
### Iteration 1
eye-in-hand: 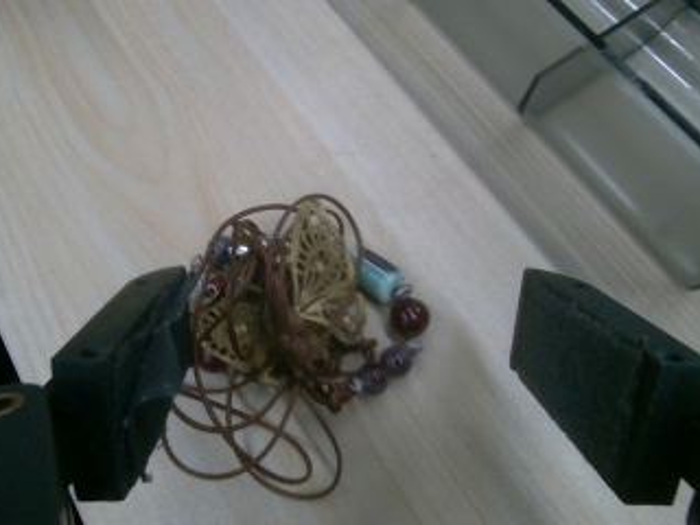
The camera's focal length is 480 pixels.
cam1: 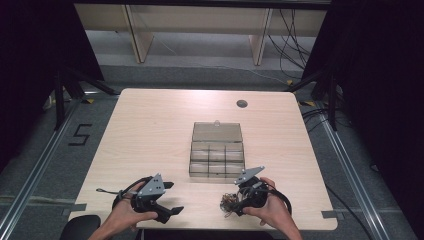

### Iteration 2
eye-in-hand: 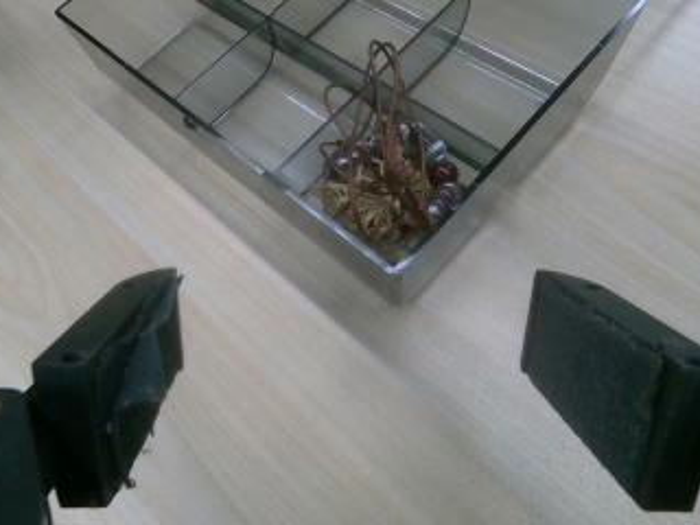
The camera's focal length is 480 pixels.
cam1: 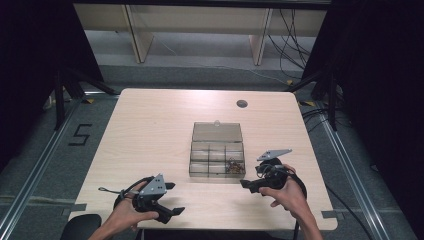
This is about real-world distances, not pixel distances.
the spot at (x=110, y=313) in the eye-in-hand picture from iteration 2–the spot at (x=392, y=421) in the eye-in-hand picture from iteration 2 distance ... 4 inches
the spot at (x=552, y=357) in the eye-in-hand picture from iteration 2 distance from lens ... 4 inches
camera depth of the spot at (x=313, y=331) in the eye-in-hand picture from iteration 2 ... 7 inches
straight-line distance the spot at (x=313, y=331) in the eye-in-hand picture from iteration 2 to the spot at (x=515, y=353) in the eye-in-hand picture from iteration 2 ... 3 inches
